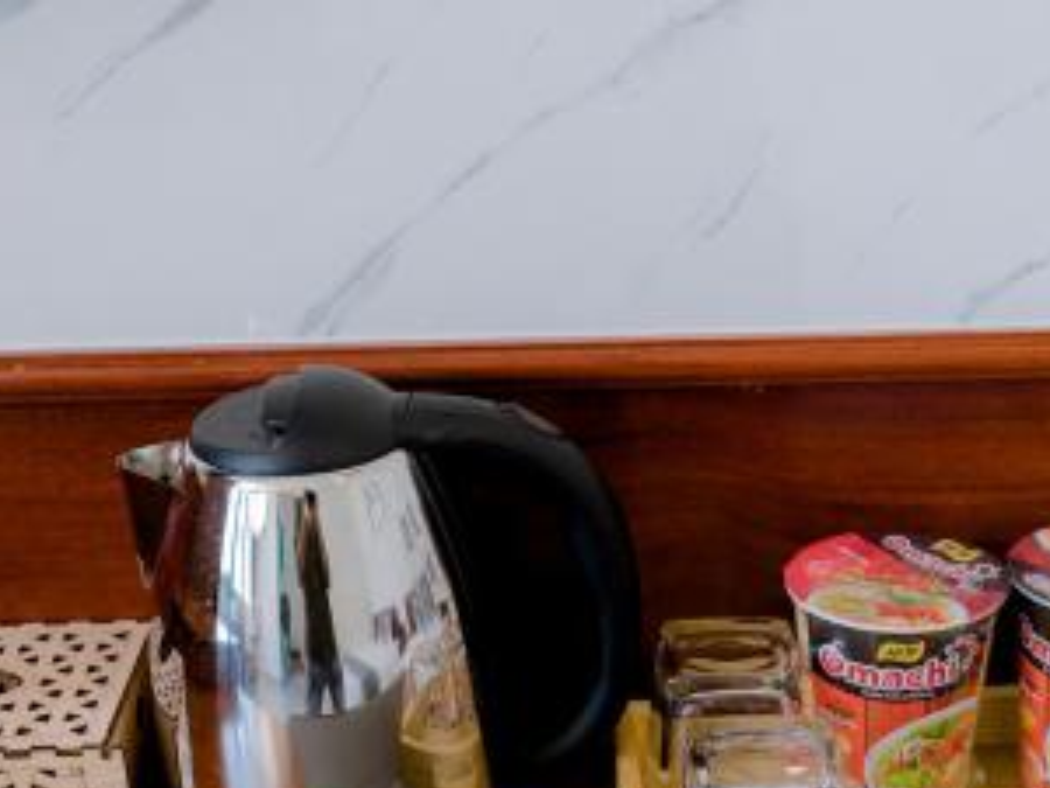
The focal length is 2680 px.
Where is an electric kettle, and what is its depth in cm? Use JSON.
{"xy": [372, 607], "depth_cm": 106.2}
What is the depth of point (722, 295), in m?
1.20
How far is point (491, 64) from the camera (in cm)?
115.6
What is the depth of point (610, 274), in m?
1.19
